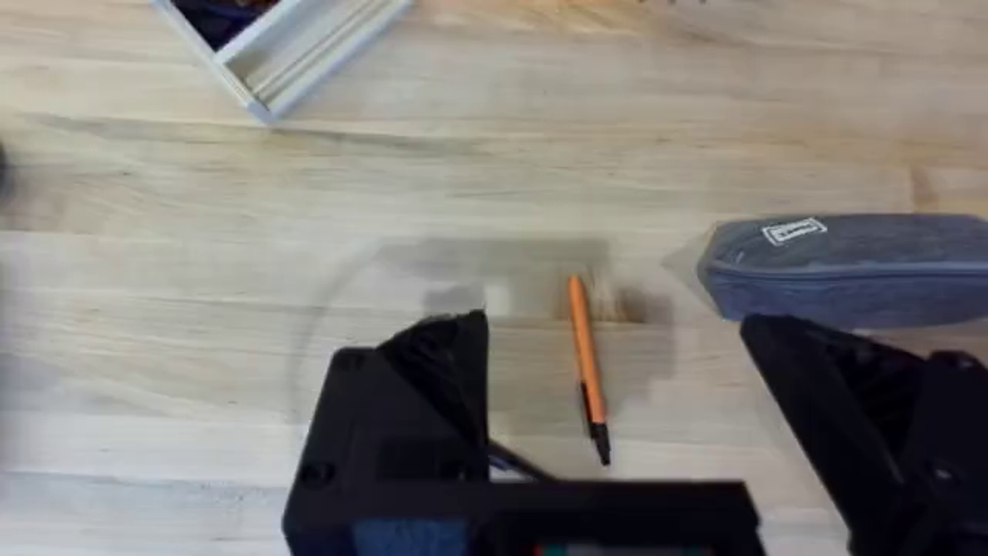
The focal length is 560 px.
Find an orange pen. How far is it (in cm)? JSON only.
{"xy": [592, 393], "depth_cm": 43.0}
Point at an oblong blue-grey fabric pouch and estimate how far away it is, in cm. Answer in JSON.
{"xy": [849, 271], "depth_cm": 34.8}
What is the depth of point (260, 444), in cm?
43.2
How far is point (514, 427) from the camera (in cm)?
43.6
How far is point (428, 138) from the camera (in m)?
0.443
